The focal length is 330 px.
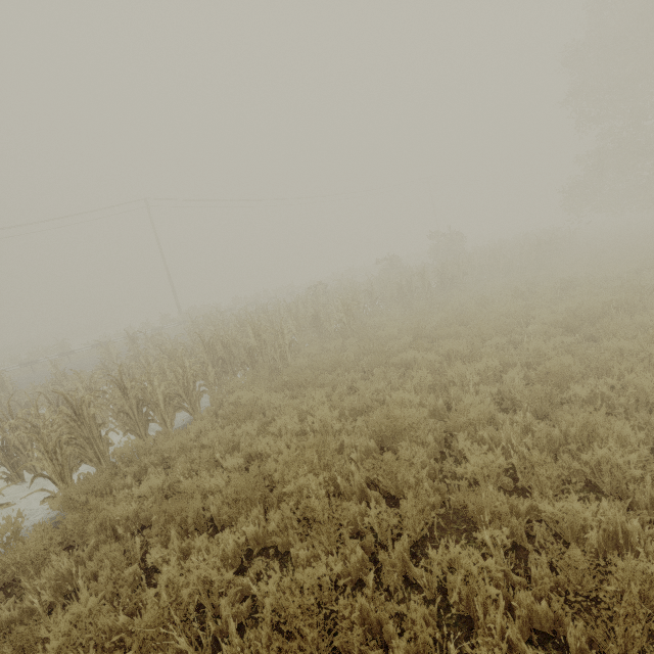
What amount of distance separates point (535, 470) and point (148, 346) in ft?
53.9

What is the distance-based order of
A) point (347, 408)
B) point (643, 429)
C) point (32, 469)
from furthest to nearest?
point (32, 469)
point (347, 408)
point (643, 429)

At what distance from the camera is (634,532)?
9.41ft

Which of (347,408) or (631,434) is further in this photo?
(347,408)

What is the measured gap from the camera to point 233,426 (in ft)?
22.5

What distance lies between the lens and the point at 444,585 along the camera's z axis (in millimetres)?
3109

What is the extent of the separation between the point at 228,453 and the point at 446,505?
159 inches

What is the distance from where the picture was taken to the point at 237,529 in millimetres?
4062

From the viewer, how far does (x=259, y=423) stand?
22.5 ft

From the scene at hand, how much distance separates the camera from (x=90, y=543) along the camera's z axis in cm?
429

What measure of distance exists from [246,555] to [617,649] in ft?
11.4

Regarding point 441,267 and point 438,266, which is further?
point 438,266

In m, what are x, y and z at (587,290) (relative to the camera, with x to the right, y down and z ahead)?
(8.49, -1.18, 10.67)

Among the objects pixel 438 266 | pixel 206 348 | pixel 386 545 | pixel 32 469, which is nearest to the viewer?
pixel 386 545

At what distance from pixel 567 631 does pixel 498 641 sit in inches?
22.4

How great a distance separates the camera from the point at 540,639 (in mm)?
2555

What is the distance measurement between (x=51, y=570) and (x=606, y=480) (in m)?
6.43

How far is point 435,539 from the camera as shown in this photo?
3604 mm

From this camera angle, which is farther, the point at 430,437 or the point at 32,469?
the point at 32,469

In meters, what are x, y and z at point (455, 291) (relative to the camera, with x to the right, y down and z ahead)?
(5.89, -1.62, 15.01)

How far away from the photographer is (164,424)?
7.83 metres

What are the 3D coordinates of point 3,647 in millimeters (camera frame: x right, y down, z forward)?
(-3106, 3077, 3141)
